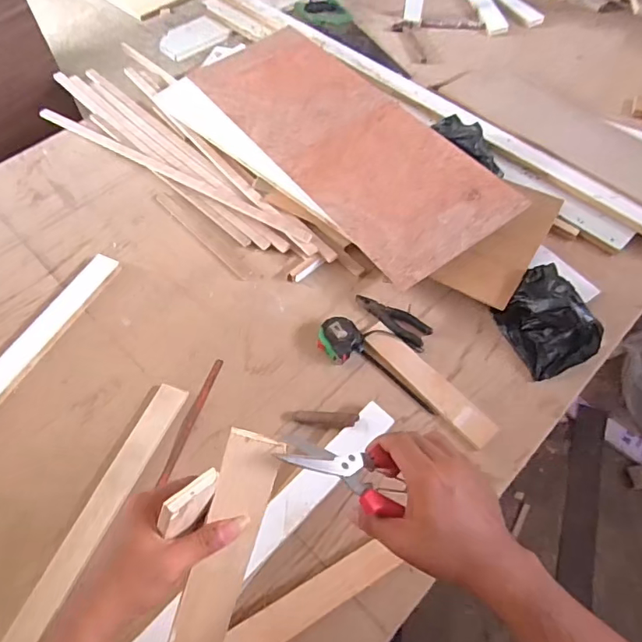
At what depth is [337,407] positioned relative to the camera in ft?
2.756

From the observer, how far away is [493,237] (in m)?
0.928

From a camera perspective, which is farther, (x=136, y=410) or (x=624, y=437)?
(x=624, y=437)

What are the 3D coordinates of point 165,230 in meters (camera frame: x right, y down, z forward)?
(-0.320, -0.187, 1.041)

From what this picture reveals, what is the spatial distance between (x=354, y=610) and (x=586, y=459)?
45.77 inches

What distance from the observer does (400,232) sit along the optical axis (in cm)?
93.9

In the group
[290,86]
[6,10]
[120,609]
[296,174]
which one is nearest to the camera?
[120,609]

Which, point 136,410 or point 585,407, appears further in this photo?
point 585,407

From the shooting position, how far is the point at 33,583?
0.684 m

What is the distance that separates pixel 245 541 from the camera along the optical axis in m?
0.446

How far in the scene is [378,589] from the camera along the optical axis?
2.193 feet

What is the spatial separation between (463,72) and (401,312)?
743 mm

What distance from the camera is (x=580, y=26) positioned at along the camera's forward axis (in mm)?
1435

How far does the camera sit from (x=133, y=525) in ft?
1.350

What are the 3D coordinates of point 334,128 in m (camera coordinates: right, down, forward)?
(0.030, -0.424, 1.114)

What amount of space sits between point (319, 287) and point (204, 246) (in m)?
0.253

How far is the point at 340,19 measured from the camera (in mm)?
1432

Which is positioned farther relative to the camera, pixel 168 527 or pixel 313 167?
pixel 313 167

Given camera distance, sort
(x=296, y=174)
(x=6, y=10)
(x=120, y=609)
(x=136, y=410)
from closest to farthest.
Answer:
(x=120, y=609)
(x=136, y=410)
(x=296, y=174)
(x=6, y=10)

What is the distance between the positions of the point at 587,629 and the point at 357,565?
385 millimetres

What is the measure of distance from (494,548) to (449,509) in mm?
42

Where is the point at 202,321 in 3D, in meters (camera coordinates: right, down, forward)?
(-0.215, 0.001, 0.920)

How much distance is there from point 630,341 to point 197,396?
1.517 meters
